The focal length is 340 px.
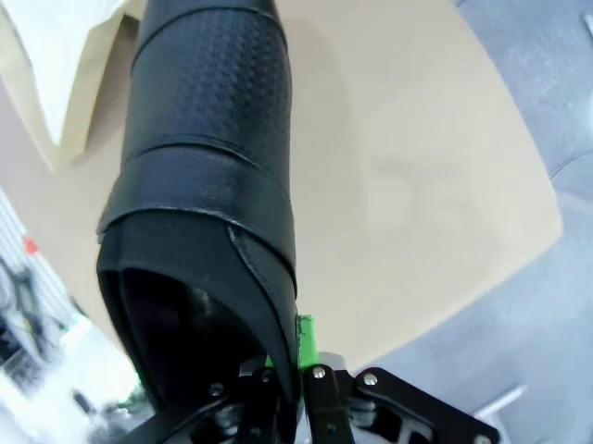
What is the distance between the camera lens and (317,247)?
34.5 cm

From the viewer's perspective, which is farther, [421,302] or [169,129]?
[421,302]

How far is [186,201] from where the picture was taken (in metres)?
0.086

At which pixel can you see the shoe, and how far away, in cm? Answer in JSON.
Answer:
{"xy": [205, 166], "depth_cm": 9.3}

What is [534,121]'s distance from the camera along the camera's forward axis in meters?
1.028

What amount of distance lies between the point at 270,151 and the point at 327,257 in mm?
247

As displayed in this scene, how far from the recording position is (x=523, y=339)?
131.2 centimetres

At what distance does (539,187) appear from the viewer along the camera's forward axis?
29.9 centimetres

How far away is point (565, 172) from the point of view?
1.068 metres

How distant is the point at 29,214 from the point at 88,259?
12.7cm

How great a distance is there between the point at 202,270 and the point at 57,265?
446 mm

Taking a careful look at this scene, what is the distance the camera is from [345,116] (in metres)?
0.300

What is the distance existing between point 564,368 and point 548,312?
1.664 ft

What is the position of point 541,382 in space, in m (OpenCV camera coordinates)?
(1.374, 0.837, 1.392)

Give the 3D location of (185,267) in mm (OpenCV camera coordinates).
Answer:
(-28, 9, 82)

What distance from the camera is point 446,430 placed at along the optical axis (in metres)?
0.074

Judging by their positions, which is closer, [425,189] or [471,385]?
[425,189]

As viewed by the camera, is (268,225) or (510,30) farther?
(510,30)
